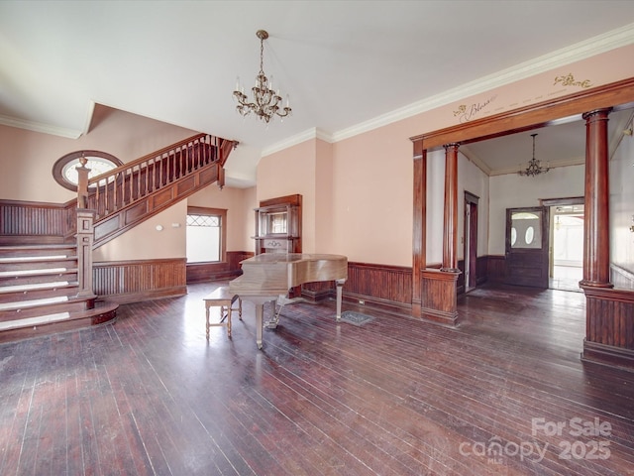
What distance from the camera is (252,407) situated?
1.98 m

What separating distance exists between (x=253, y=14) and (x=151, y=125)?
16.5 feet

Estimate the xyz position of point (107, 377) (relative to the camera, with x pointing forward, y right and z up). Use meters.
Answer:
(2.39, -1.95, -1.30)

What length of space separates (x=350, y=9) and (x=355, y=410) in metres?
3.42

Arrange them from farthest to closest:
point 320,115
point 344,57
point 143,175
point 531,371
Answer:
point 143,175 > point 320,115 > point 344,57 > point 531,371

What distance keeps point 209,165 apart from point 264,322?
407cm

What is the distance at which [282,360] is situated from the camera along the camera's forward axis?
8.95 feet

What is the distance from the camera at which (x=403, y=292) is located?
4305mm

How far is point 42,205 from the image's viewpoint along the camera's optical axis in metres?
4.93

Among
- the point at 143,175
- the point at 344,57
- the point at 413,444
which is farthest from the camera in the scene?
the point at 143,175

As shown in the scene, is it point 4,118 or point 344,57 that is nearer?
point 344,57

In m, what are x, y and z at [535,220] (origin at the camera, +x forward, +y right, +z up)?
(6.94, 5.90, 0.47)

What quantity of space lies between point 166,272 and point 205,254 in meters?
2.54

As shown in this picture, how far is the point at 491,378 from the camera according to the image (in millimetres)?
2396

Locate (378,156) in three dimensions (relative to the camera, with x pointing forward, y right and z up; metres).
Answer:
(4.61, 1.11, 1.47)

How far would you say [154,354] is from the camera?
285cm

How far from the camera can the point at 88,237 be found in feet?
12.5

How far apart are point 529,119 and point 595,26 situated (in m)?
0.89

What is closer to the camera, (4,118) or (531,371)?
(531,371)

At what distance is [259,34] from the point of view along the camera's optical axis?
2641 millimetres

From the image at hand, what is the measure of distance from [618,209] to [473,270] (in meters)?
2.76

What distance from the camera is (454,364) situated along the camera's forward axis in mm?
2660

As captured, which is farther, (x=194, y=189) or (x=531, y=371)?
(x=194, y=189)
